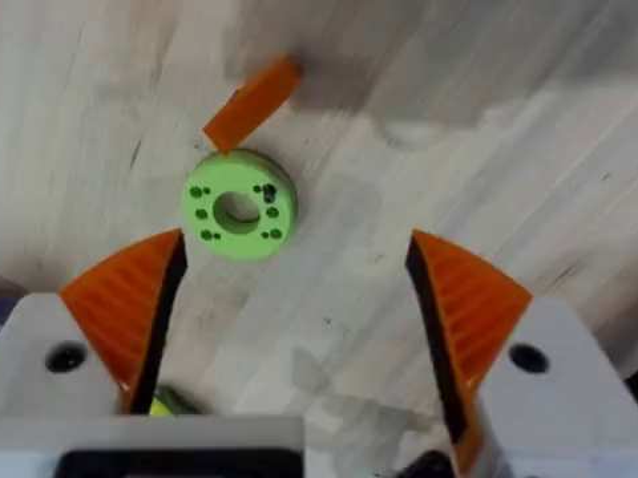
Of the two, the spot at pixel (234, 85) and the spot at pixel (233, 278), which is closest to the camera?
spot at pixel (234, 85)

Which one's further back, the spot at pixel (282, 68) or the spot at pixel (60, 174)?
spot at pixel (60, 174)

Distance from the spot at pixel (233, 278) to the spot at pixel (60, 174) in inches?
6.7

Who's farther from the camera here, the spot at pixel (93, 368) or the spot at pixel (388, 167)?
spot at pixel (388, 167)

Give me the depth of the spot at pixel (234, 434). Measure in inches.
3.6

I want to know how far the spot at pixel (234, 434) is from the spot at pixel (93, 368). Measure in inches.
1.6

